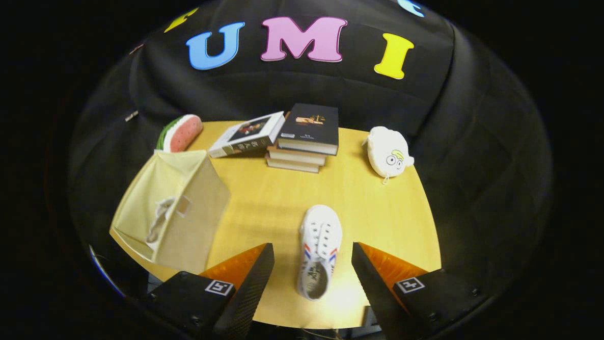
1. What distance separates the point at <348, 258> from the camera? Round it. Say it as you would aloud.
thirty-one centimetres
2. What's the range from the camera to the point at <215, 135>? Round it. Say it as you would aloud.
sixty-eight centimetres
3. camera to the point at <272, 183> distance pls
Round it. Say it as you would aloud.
forty-seven centimetres
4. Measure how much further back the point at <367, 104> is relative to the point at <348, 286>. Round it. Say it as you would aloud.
forty-seven centimetres
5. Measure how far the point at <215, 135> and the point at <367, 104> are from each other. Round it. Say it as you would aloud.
seventy-four centimetres
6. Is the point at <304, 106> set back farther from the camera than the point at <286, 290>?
yes
